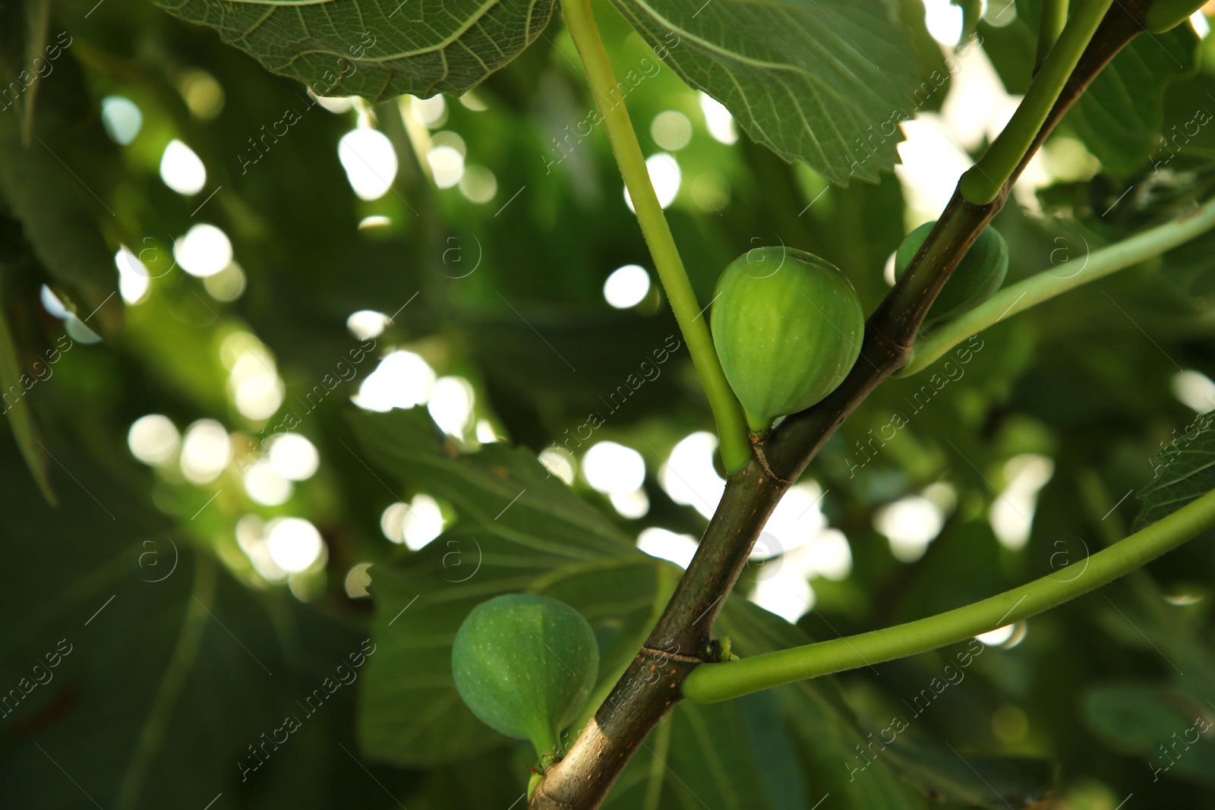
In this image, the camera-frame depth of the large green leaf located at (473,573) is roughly 14.1 inches.
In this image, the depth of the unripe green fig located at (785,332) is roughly 10.2 inches.
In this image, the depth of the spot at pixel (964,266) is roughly 10.9 inches.
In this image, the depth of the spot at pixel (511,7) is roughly 11.9 inches.
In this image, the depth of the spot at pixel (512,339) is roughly 20.3 inches.
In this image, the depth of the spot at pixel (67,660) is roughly 16.5 inches.
